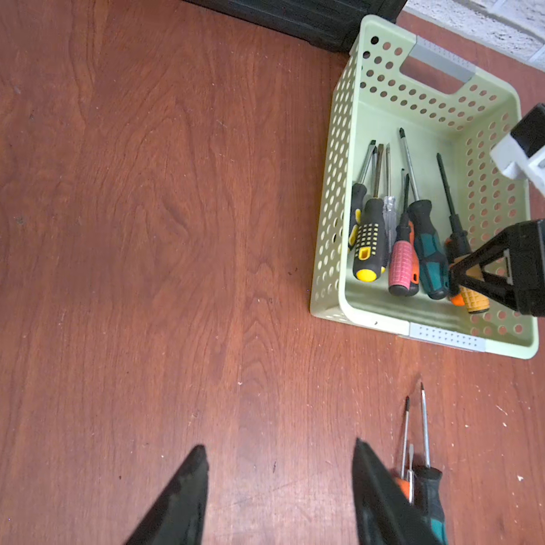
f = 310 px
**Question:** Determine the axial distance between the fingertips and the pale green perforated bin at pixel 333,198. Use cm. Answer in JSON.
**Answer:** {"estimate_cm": 24.0}

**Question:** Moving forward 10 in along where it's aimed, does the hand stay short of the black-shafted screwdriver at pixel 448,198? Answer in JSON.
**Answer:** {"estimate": true}

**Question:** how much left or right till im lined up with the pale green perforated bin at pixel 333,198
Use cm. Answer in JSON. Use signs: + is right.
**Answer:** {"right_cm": 4.8}

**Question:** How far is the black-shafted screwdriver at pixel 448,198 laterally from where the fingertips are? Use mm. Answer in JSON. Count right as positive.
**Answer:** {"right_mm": 216}

